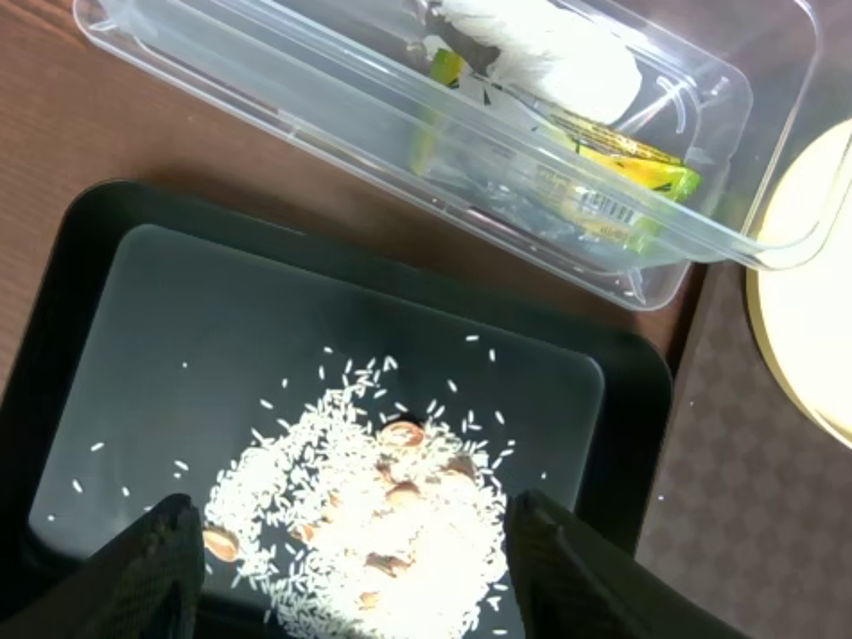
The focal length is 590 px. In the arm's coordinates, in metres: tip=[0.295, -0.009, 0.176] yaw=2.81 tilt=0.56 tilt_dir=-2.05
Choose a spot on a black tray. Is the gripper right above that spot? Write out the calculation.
Black tray: at (214, 297)
Going straight down, the gripper lands at: (310, 424)
Gap right in the image ≈ -0.046 m
Gap up in the image ≈ 0.060 m
Image right, in the arm's axes = (cos(yaw), sin(yaw)) = (cos(2.81), sin(2.81)) = (-0.946, 0.326)
Image up, in the arm's axes = (-sin(yaw), cos(yaw)) = (-0.326, -0.946)
Move = gap right * image right + gap up * image up = -0.046 * (-0.946, 0.326) + 0.060 * (-0.326, -0.946) = (0.024, -0.072) m
Goal = tip + move = (0.295, -0.009) + (0.024, -0.072) = (0.319, -0.081) m
Distance to move = sqrt(0.024^2 + (-0.072)^2) = 0.076 m
Lined up (within 0.02 m)? 0.076 >= 0.02, so no
